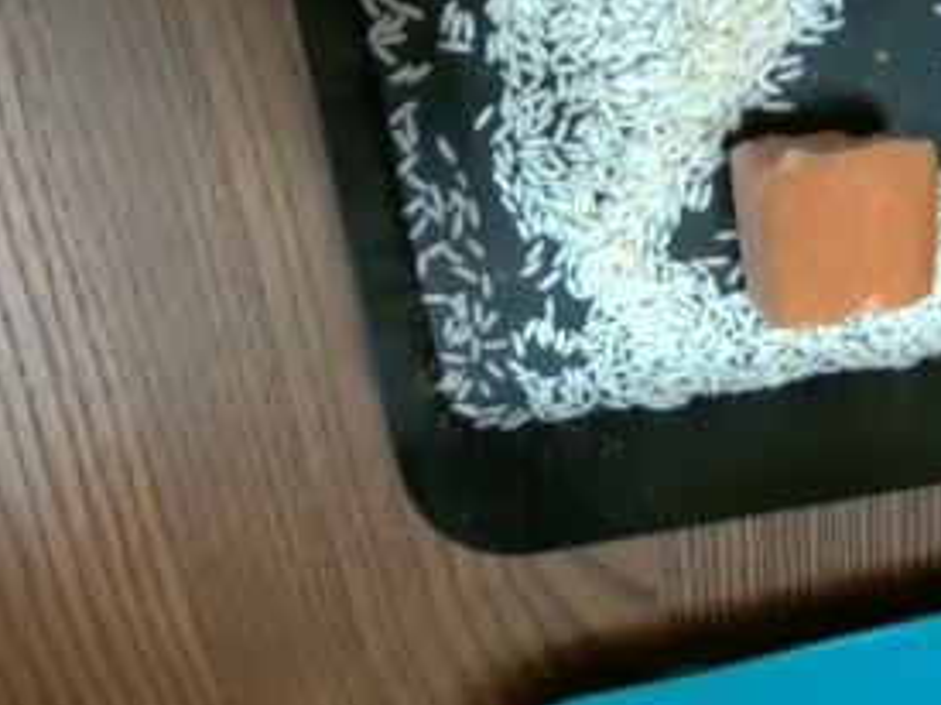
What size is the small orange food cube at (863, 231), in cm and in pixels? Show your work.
Physical size ~ 3.9 cm
Opposite edges: (740, 231), (935, 231)
Size in pixels = 935 - 740 = 195 px
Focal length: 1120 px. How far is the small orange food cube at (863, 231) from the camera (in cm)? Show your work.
Distance = focal length * physical size / size in pixels = 1120 * 3.9 / 195 = 22.4 cm
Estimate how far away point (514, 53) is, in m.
0.230
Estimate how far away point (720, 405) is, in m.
0.263
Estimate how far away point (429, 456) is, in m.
0.263
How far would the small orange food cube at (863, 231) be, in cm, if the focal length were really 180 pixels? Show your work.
Distance = focal length * physical size / size in pixels = 180 * 3.9 / 195 = 3.6 cm
